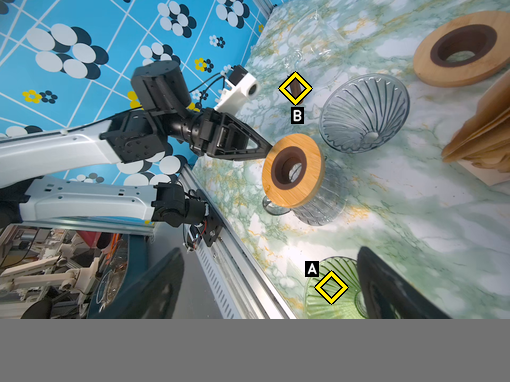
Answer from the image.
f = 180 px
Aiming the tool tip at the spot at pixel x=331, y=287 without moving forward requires 0.074 m to the right and 0.142 m down.
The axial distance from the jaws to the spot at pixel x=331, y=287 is 0.062 m.
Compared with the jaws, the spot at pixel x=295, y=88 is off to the right.
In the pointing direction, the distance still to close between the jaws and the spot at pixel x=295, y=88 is 0.326 m.
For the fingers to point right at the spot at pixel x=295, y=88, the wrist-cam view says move up.
